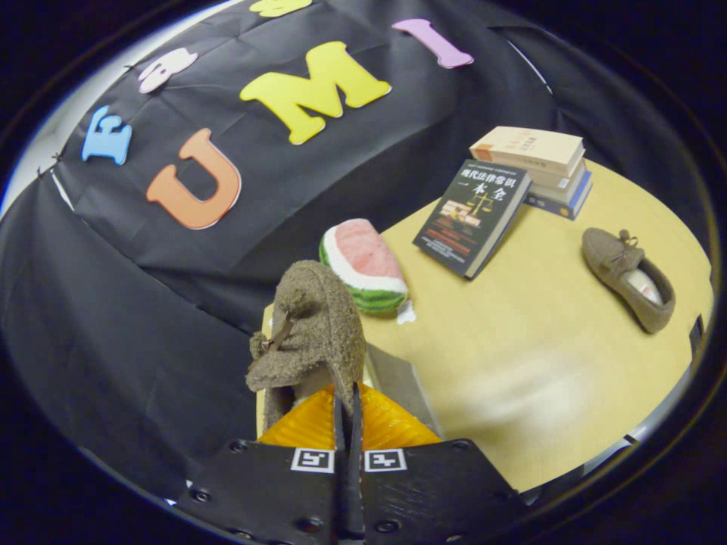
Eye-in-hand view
The range from the camera to the pale wooden table at pixel (532, 363) is 27.1 centimetres.
The range from the camera to the spot at (529, 321) is 31.9 centimetres.
The range from the camera to the dark paperback at pixel (471, 216) is 44.9 centimetres.
The range from the camera to the plush watermelon slice at pixel (363, 267) is 45.6 centimetres.
The range from the camera to the spot at (323, 153) is 61.0 centimetres.
The range from the camera to the spot at (530, 347) is 29.1 centimetres.
